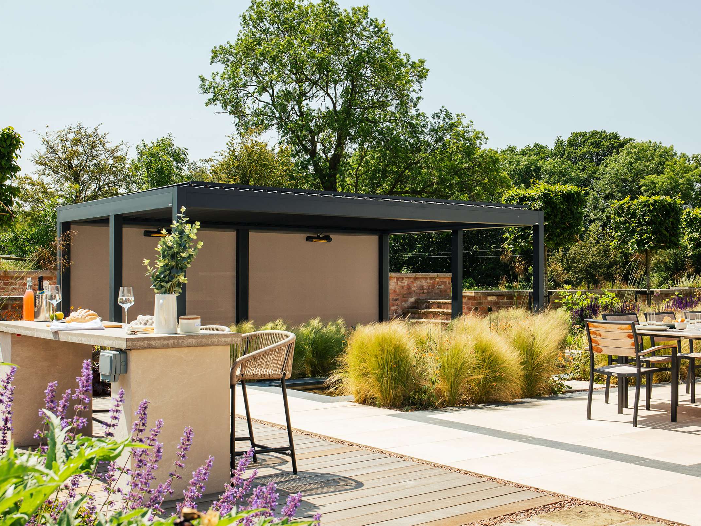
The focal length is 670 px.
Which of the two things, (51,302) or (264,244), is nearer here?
(51,302)

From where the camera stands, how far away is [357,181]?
77.8 ft

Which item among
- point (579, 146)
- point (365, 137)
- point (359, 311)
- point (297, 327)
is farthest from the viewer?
point (579, 146)

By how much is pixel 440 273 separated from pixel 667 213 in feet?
18.0

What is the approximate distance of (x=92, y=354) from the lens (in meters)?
6.71

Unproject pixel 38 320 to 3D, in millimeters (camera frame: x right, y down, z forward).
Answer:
(-2209, 408, 4724)

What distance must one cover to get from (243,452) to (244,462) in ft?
8.21

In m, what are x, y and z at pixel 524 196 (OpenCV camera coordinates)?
(3.90, -1.51, 15.26)

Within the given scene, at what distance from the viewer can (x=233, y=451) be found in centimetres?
401

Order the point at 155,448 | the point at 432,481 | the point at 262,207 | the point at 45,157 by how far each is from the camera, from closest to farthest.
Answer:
1. the point at 155,448
2. the point at 432,481
3. the point at 262,207
4. the point at 45,157

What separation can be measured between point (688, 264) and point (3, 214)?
2275 cm

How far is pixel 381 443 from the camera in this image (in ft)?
16.3

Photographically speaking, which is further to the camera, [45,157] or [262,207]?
[45,157]

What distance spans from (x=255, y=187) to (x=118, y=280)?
222cm

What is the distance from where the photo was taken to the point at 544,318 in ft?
27.9

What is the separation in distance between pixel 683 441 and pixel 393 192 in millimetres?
18720

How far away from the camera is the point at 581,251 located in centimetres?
2081

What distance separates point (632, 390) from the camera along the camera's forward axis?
7889 millimetres

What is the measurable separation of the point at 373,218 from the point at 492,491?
6.34 metres

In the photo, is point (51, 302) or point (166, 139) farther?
point (166, 139)

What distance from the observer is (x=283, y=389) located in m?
4.18

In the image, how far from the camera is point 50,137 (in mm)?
19338

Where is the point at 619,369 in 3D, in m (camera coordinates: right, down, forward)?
(2.44, 0.97, 6.19)
